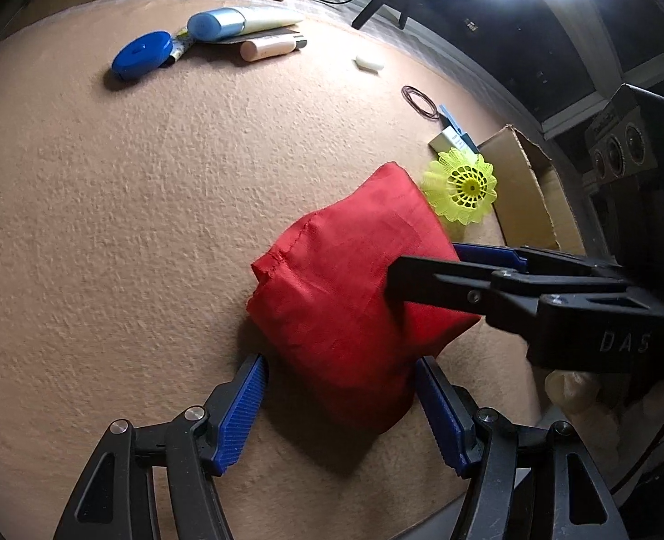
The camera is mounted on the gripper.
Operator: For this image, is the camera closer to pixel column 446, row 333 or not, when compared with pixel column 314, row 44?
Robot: Yes
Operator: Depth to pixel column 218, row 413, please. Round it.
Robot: The camera is 3 inches from pixel column 218, row 413.
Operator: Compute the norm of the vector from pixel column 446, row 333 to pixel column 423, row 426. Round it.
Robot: That's roughly 3 inches.
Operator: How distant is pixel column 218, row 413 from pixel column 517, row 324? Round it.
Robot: Around 4 inches.
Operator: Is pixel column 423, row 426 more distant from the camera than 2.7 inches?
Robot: Yes
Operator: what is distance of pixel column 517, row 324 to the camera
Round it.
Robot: It's about 3 inches away.
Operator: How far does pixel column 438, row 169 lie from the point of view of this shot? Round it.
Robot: It's about 8 inches away.
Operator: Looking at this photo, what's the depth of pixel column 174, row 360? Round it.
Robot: I'd say 4 inches.
